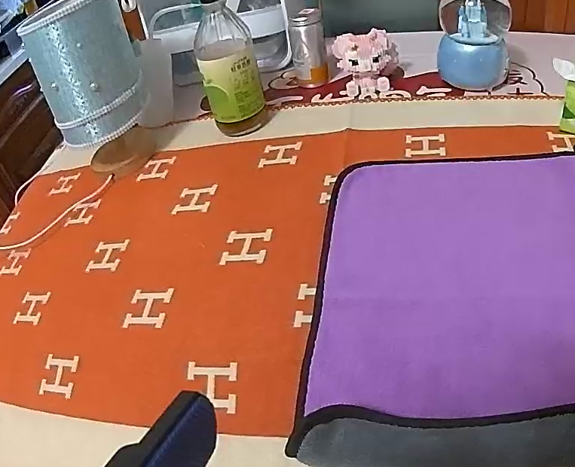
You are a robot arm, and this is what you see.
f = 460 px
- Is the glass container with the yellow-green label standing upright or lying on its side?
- It is standing upright.
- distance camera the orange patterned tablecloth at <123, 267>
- about 49.0 cm
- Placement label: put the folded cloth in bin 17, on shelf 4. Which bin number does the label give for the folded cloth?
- The label says bin 17.
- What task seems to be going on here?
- Handling or folding a cloth
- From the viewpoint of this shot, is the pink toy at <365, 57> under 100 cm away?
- yes
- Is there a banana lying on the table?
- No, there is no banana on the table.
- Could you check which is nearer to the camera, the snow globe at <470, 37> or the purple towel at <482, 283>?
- the purple towel
